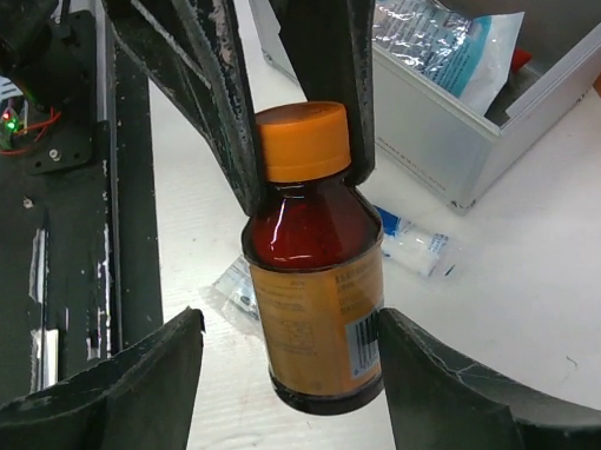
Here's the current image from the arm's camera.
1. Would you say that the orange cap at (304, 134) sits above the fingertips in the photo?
Yes.
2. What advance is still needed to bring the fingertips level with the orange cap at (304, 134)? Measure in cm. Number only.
1.9
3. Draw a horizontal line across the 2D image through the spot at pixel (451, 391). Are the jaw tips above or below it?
Above.
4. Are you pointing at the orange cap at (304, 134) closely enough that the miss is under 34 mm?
No.
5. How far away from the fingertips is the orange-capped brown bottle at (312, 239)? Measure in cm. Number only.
3.3
